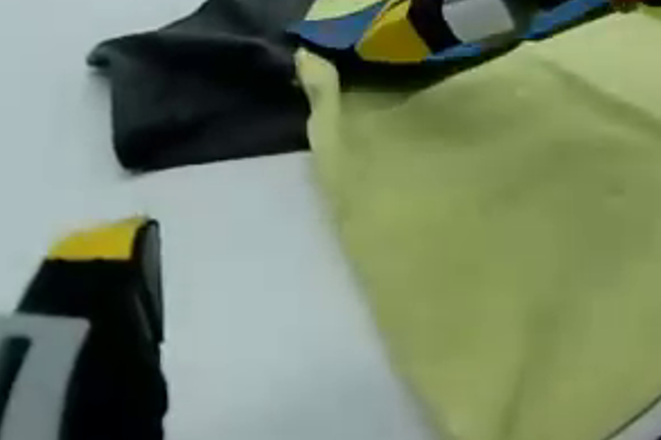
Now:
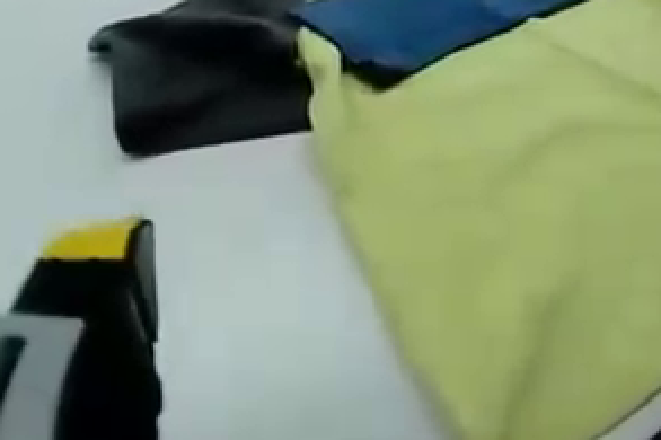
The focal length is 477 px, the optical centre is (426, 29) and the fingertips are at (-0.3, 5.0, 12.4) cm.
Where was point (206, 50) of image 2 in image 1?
[205, 69]
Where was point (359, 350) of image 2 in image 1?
[355, 362]
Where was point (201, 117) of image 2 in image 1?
[200, 135]
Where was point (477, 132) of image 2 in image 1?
[472, 153]
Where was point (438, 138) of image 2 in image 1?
[435, 159]
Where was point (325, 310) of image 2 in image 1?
[324, 323]
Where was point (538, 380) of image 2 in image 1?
[531, 393]
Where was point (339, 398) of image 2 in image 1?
[336, 408]
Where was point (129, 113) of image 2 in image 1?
[128, 129]
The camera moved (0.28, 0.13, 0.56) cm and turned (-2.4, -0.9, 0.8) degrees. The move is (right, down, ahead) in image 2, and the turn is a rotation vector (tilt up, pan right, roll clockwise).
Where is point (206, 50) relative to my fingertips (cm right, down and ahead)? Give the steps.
Same point in image 1: (205, 69)
Lens distortion: too large to triangulate
Depth by eye ~ 27.6 cm
Right of the camera ~ -13.8 cm
Down from the camera ~ 1.3 cm
Offset = (right, down, depth) - fingertips = (-13.8, 1.3, 27.6) - (-0.3, 5.0, 12.4) = (-13.5, -3.7, 15.2) cm
If I closed now, would that point be between the fingertips? no
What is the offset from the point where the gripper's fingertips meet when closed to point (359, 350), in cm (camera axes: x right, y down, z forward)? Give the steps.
Same point in image 1: (355, 362)
Lens distortion: too large to triangulate
Depth by eye ~ 15.2 cm
Right of the camera ~ -2.6 cm
Down from the camera ~ 12.4 cm
Offset = (right, down, depth) - fingertips = (-2.6, 12.4, 15.2) - (-0.3, 5.0, 12.4) = (-2.3, 7.4, 2.8) cm
If I closed now, would that point be between the fingertips? no
